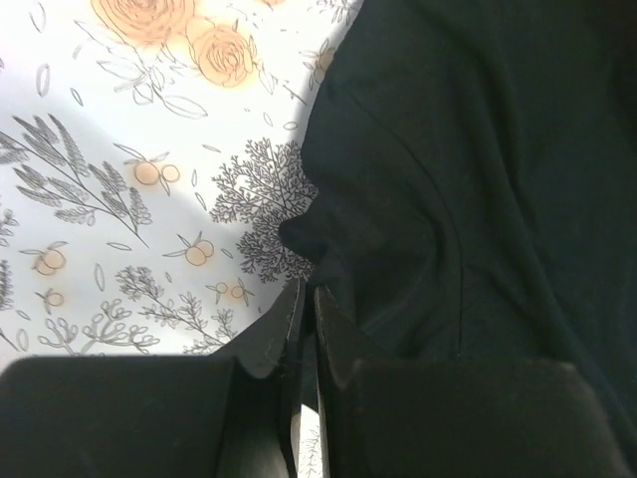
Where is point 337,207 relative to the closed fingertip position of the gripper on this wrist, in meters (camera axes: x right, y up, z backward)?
(0.016, 0.037, -0.064)

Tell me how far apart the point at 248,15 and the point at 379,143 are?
0.297 ft

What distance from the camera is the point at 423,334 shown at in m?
0.255

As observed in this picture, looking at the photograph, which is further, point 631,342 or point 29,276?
point 631,342

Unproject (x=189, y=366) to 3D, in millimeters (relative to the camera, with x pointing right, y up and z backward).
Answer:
(-11, -12, -37)

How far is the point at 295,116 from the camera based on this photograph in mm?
199

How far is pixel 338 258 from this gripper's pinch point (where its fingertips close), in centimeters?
7.4

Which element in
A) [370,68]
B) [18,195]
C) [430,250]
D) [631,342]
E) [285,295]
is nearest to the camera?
[285,295]

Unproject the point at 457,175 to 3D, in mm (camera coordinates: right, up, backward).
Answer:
(86, 39, -228)

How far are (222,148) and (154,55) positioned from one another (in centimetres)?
5.0

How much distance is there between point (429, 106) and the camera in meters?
0.214

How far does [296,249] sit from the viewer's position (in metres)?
0.213

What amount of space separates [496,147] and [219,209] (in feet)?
0.522

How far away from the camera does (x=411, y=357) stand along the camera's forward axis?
10.00 inches

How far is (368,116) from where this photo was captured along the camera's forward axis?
8.11 inches

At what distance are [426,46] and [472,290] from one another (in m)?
0.153

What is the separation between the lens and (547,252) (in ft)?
0.884

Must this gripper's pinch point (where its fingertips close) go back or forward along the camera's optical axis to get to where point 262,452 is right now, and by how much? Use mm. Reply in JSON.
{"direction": "back", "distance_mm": 83}

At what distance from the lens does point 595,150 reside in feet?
0.847

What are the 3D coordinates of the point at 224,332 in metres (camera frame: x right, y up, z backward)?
(-0.048, -0.050, -0.217)

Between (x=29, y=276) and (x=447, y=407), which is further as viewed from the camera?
(x=29, y=276)

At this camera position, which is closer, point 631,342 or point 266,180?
point 266,180

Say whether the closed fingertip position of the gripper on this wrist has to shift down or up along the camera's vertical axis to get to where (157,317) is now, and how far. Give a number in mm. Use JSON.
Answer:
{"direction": "down", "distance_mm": 21}

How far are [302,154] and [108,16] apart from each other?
0.340ft

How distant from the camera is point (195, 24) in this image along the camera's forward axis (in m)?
0.177

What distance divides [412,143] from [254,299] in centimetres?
12.3

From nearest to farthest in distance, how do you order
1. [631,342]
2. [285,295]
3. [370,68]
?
1. [285,295]
2. [370,68]
3. [631,342]
